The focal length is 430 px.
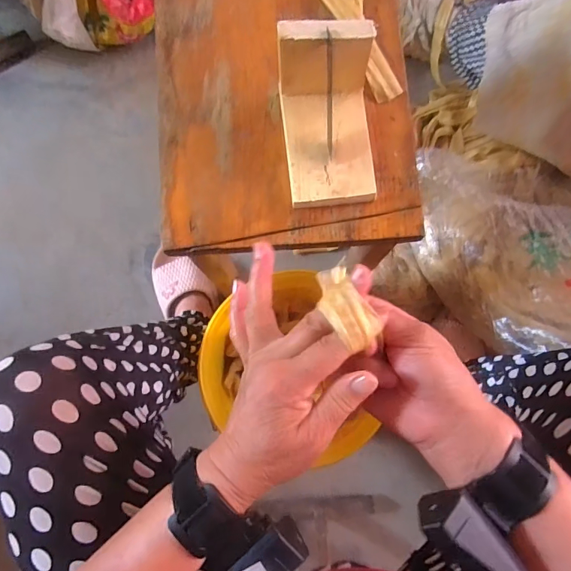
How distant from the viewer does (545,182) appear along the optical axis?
0.70 metres

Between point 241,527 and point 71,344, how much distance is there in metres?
0.23

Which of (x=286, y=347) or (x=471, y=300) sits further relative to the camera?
(x=471, y=300)

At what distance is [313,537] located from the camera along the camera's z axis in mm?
668

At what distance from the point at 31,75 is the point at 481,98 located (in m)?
0.87

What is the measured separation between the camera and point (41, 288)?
2.751 feet

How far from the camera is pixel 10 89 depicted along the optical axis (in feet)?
3.03

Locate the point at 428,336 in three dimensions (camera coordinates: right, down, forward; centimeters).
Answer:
(9.6, 3.4, 28.4)

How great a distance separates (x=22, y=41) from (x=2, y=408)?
894mm

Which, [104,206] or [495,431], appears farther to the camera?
[104,206]

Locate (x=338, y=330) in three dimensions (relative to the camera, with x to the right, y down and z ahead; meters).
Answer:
(0.033, 0.028, 0.266)

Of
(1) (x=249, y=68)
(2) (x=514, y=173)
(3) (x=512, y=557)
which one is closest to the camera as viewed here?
(3) (x=512, y=557)

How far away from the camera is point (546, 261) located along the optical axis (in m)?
0.61

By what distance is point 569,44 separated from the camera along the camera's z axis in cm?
59.4

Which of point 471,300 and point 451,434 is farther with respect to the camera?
point 471,300

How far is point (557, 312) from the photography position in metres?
0.61

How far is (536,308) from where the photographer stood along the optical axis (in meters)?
0.62

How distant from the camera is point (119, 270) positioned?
839 mm

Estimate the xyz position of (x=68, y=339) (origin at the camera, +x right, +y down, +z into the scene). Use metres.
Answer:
(-0.200, 0.051, 0.408)

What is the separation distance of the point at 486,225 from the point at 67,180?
29.80 inches

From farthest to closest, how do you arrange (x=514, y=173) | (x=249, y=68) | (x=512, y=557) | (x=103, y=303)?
(x=103, y=303), (x=514, y=173), (x=249, y=68), (x=512, y=557)

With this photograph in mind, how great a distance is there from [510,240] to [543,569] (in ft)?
1.59

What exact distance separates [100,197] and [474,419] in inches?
31.10
